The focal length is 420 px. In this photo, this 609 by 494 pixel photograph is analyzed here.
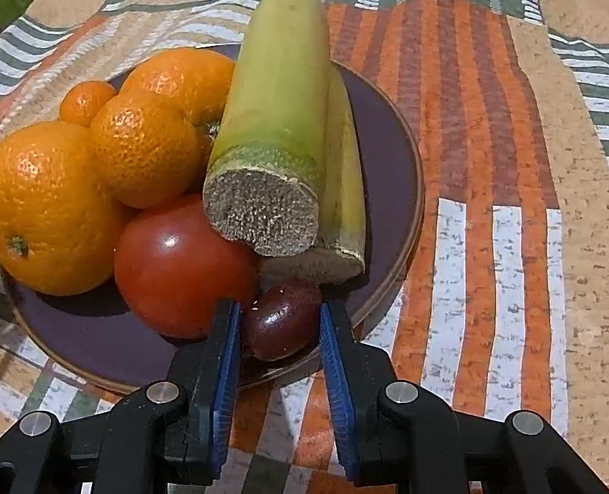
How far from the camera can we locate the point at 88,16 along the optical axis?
0.34 meters

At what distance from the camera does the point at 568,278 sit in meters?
0.14

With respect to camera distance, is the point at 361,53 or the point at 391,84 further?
the point at 361,53

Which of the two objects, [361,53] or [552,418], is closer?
[552,418]

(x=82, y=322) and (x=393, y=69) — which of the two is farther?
(x=393, y=69)

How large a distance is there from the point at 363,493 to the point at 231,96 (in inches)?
5.15

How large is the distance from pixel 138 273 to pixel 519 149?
0.17m

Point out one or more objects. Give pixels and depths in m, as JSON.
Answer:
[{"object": "stalk", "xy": [281, 131], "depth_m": 0.103}, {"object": "tomato", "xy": [183, 266], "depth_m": 0.118}]

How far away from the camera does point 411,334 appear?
0.14m

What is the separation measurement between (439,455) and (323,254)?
7.2 centimetres

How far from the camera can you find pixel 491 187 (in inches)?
6.49

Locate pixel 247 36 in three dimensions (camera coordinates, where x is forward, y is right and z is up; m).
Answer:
(0.140, -0.021, 0.078)

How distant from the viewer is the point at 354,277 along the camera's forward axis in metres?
0.14

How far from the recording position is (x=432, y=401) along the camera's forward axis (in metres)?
0.08

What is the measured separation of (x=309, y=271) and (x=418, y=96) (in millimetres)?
125

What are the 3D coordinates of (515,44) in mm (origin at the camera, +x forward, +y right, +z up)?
(229, 143, 131)

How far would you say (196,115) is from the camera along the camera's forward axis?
0.14 metres

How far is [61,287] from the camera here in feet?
0.43
